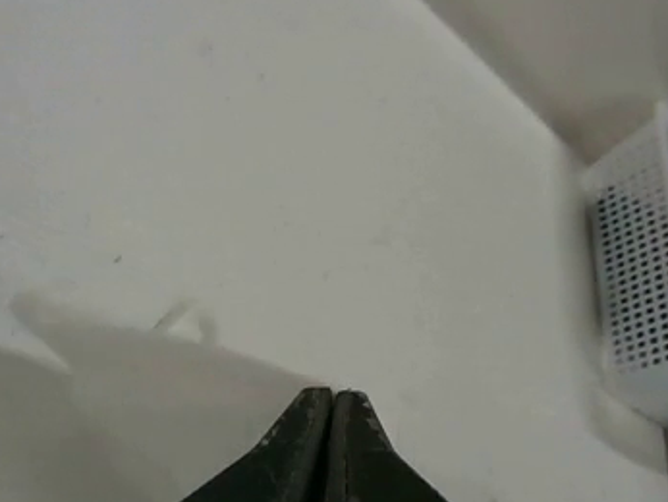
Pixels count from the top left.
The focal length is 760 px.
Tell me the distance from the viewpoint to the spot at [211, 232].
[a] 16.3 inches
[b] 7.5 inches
a
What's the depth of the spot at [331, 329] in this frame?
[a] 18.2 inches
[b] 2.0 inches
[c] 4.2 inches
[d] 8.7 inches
a
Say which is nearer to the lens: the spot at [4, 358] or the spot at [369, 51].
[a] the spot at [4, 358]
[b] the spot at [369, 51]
a
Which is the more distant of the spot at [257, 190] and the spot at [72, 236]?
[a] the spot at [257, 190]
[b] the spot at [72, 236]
a
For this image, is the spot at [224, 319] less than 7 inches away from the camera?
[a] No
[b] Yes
a
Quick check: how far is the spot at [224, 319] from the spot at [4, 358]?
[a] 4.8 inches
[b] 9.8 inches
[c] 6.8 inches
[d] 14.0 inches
a
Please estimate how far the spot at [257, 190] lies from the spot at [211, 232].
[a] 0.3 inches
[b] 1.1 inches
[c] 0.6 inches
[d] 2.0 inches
d
